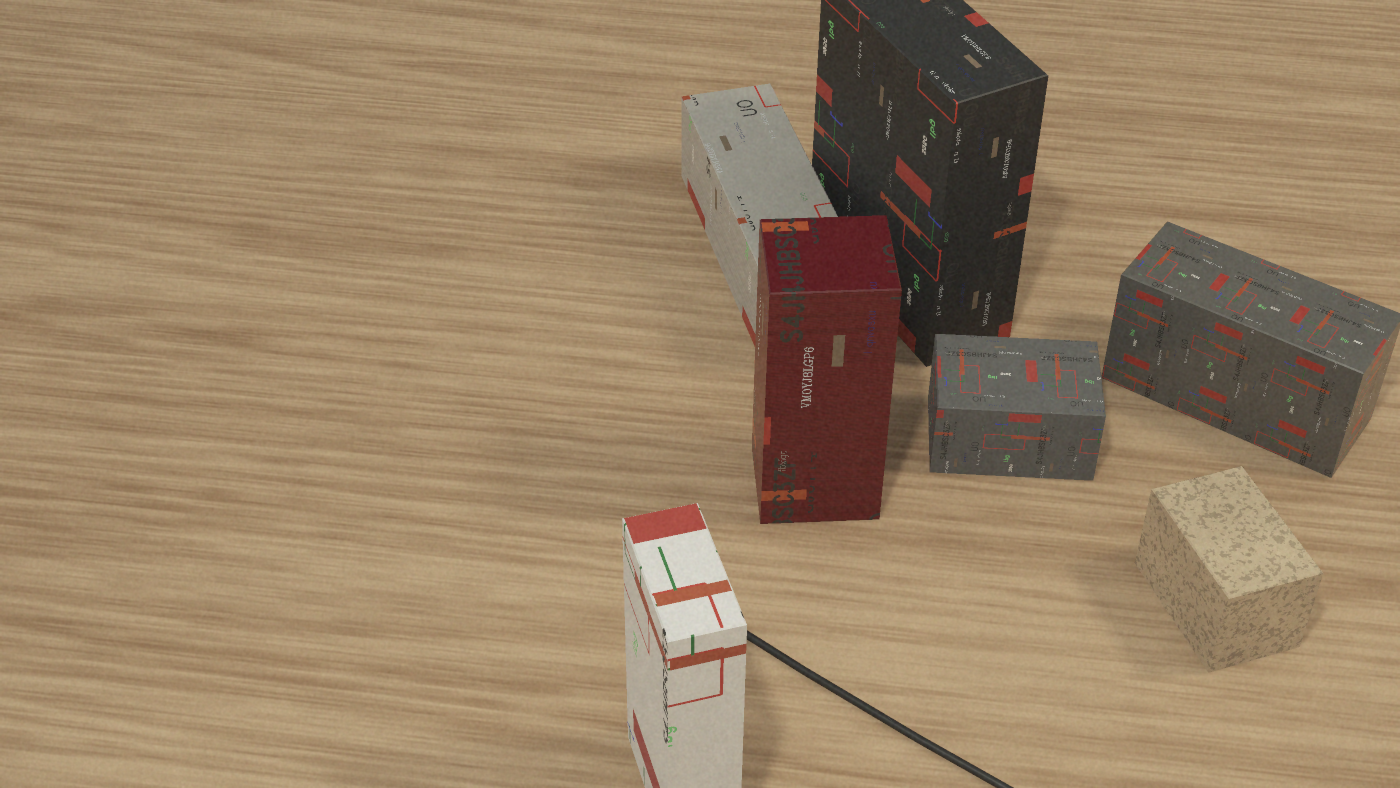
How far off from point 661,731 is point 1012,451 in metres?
0.35

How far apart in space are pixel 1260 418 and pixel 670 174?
463 millimetres

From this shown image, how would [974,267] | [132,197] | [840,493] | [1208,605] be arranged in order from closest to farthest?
[1208,605] → [840,493] → [974,267] → [132,197]

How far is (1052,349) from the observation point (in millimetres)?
1261

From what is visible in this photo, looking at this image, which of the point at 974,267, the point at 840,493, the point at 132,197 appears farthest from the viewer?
the point at 132,197

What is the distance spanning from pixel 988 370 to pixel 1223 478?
0.521ft

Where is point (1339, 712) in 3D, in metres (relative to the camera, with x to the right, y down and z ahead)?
(0.353, 0.176, 1.126)

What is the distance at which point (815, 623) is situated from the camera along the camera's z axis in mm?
1171

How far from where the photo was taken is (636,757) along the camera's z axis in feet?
3.59

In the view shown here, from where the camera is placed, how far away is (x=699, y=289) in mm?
1388

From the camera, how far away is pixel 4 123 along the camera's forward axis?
152.3 centimetres

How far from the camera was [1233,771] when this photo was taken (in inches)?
43.16

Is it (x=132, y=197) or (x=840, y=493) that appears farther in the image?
(x=132, y=197)

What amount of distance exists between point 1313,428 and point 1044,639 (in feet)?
0.75

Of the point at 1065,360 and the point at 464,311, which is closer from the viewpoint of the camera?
the point at 1065,360

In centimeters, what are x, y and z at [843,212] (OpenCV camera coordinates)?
(9.6, -12.2, 136.9)

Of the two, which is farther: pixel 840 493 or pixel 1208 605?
pixel 840 493

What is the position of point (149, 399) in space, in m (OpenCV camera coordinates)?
(-0.352, 0.004, 1.304)

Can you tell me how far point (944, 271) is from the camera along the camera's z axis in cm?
127.9

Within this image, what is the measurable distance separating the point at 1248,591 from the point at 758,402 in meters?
0.30

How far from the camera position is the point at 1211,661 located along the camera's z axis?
1.14 meters

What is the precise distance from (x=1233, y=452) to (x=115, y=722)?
68.7cm

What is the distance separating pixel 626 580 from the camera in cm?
101.5
